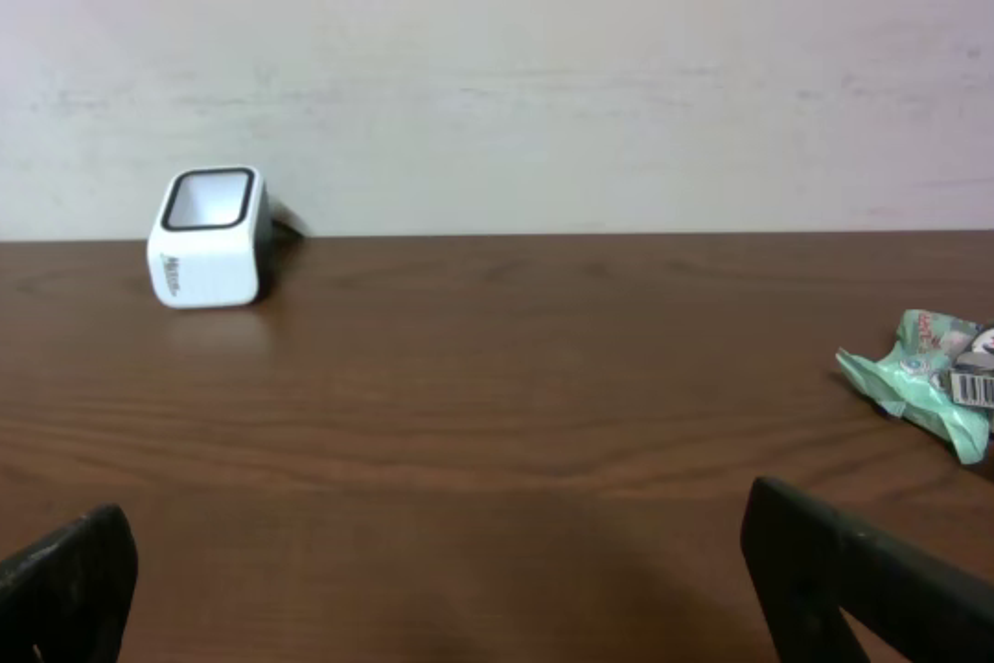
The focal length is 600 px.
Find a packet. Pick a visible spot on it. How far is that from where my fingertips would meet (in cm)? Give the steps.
Where the fingertips would meet: pixel (422, 548), depth ≈ 9.5 cm
Packet: pixel (897, 380), depth ≈ 33.7 cm
Ahead = object depth − fingertip depth = 33.7 − 9.5 = 24.2 cm
Right of the fingertips ≈ 27.0 cm
Down from the fingertips ≈ -0.6 cm
Straight-line distance = √(ahead² + right² + down²) = √(24.2² + 27.0² + (-0.6)²) = 36.3 cm
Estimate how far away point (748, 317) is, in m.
0.46
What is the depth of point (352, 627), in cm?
25.8
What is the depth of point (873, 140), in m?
0.54
